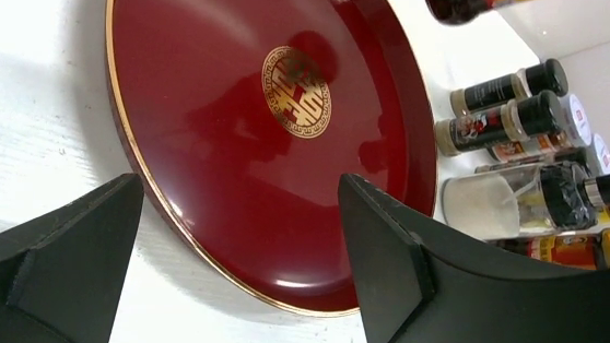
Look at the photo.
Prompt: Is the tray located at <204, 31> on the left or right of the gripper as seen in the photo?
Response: Confirmed: left.

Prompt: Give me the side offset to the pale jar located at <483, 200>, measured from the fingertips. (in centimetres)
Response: 21.5 centimetres right, roughly.

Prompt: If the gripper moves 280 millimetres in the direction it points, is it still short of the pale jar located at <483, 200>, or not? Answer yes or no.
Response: no

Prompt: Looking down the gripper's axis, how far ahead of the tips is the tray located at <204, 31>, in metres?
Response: 0.139 metres more.

